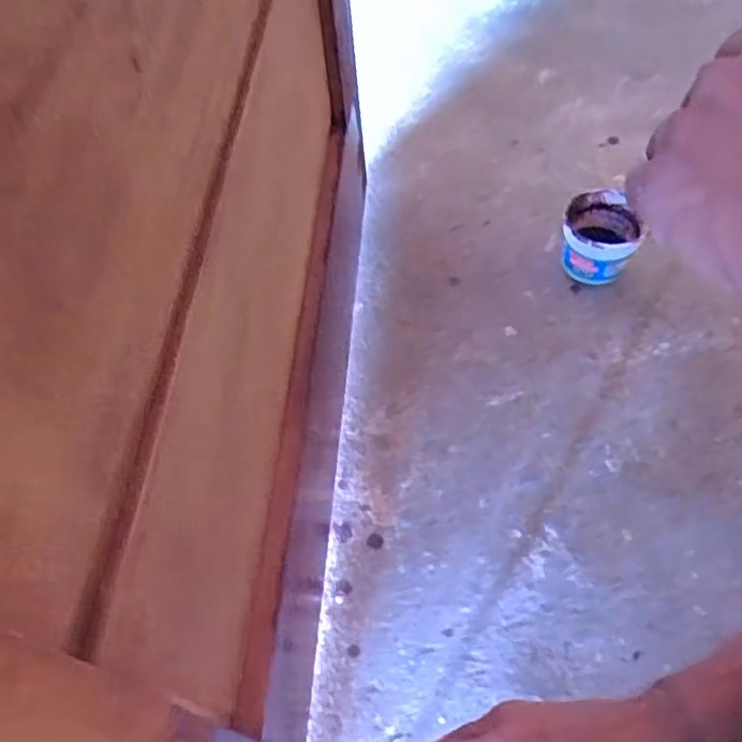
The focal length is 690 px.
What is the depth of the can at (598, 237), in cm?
80.9
